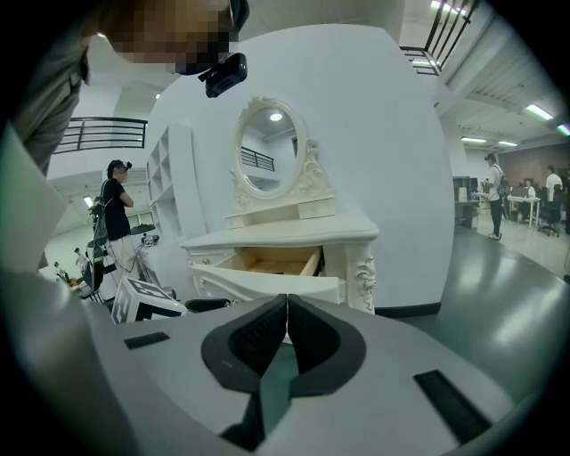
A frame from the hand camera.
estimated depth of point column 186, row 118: 1.06 m
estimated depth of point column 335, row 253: 0.34 m
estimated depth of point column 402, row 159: 0.52 m
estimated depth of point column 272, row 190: 0.82 m
